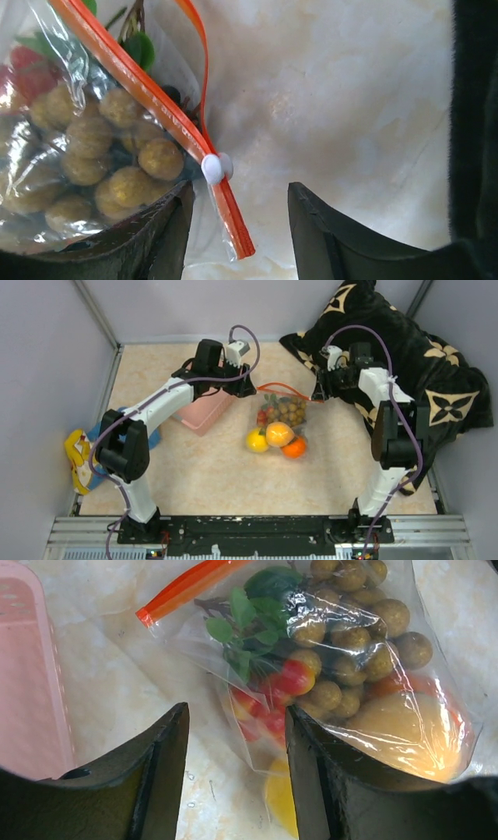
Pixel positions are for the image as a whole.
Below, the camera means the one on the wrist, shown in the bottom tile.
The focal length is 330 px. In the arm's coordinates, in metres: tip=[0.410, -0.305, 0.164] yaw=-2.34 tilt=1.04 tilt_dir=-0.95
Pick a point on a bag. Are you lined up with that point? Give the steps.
Bag: at (323, 671)
Where the gripper would land, going straight down: (190, 715)
Error right in the image: about 0.080 m
Error up in the image: about 0.030 m
Image right, in the arm's axes = (cos(yaw), sin(yaw)) = (cos(-2.34), sin(-2.34)) = (-0.696, -0.718)
Image up, in the arm's axes = (-sin(yaw), cos(yaw)) = (0.718, -0.696)
Move = error right * image right + error up * image up = 0.080 * (-0.696, -0.718) + 0.030 * (0.718, -0.696) = (-0.034, -0.078) m
Goal = tip + move = (0.410, -0.305) + (-0.034, -0.078) = (0.376, -0.383) m
Distance to move = sqrt((-0.034)^2 + (-0.078)^2) = 0.085 m
Lined up (within 0.02 m)? 0.085 >= 0.02, so no
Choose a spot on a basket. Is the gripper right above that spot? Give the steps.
Basket: at (7, 680)
Where the gripper would land, going straight down: (190, 715)
Error right in the image: about -0.142 m
Error up in the image: about 0.024 m
Image right, in the arm's axes = (cos(yaw), sin(yaw)) = (cos(-2.34), sin(-2.34)) = (-0.696, -0.718)
Image up, in the arm's axes = (-sin(yaw), cos(yaw)) = (0.718, -0.696)
Move = error right * image right + error up * image up = -0.142 * (-0.696, -0.718) + 0.024 * (0.718, -0.696) = (0.116, 0.085) m
Goal = tip + move = (0.410, -0.305) + (0.116, 0.085) = (0.526, -0.220) m
Distance to move = sqrt(0.116^2 + 0.085^2) = 0.144 m
Lined up (within 0.02 m)? 0.144 >= 0.02, so no
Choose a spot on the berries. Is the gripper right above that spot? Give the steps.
Berries: at (352, 638)
Where the gripper would land, going straight down: (190, 715)
Error right in the image: about 0.096 m
Error up in the image: about 0.053 m
Image right, in the arm's axes = (cos(yaw), sin(yaw)) = (cos(-2.34), sin(-2.34)) = (-0.696, -0.718)
Image up, in the arm's axes = (-sin(yaw), cos(yaw)) = (0.718, -0.696)
Move = error right * image right + error up * image up = 0.096 * (-0.696, -0.718) + 0.053 * (0.718, -0.696) = (-0.029, -0.106) m
Goal = tip + move = (0.410, -0.305) + (-0.029, -0.106) = (0.381, -0.411) m
Distance to move = sqrt((-0.029)^2 + (-0.106)^2) = 0.110 m
Lined up (within 0.02 m)? 0.110 >= 0.02, so no
